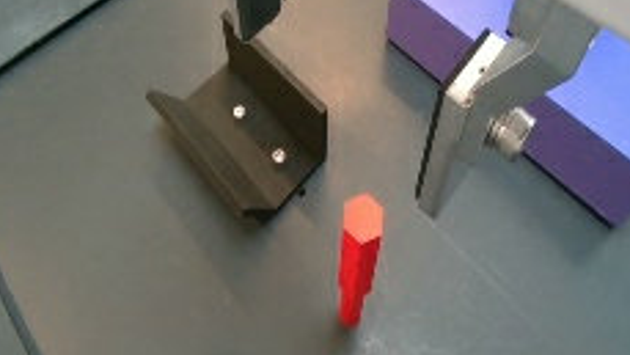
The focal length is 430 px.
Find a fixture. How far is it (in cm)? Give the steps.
Pixel: (248, 136)
Edge pixels: (201, 82), (304, 181)
Apparent span = √((304 − 201)² + (181 − 82)²) = 143 px
Actual span ≈ 12.2 cm
Distance from the camera = focal length × actual span / apparent span = 430 × 12.2 / 143 = 36.7 cm
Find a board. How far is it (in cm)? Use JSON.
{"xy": [460, 4], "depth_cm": 35.8}
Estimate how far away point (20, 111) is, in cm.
38.3
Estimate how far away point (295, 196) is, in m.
0.34
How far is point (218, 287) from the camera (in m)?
0.31
